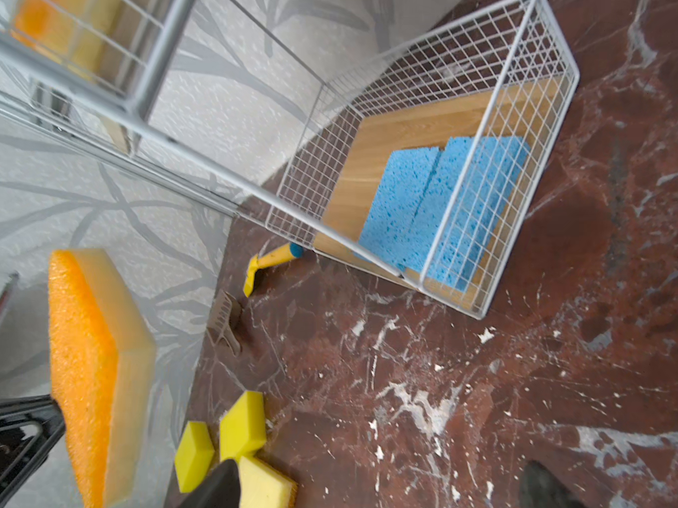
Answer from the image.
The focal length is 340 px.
Q: If something struck the orange-faced pale foam sponge at x=103, y=343 on its right as seen in the photo, would the orange-faced pale foam sponge at x=103, y=343 move toward the middle or the edge of the frame?
[1] the edge
[2] the middle
A: [1] the edge
Q: Suppose the lens is sharp at the distance of the orange-faced pale foam sponge at x=103, y=343. Is the blue sponge at x=409, y=169 blurry from being in front of the focus or behind the focus?
[1] in front of the focus
[2] behind the focus
A: [2] behind the focus
Q: With zero at the image's left edge, would a horizontal ruler reading at the blue sponge at x=409, y=169 exceed one at the pale yellow sponge at x=269, y=490?
[1] no
[2] yes
A: [2] yes
Q: Which side of the orange-faced pale foam sponge at x=103, y=343, right or left as the camera sees it, would you poke so that it slides farther from the blue sponge at x=409, y=169?
[1] right
[2] left
A: [1] right
Q: Would the orange-faced pale foam sponge at x=103, y=343 lead if the pale yellow sponge at x=269, y=490 and the orange-faced pale foam sponge at x=103, y=343 got reeled in toward the camera together?
[1] no
[2] yes
A: [2] yes
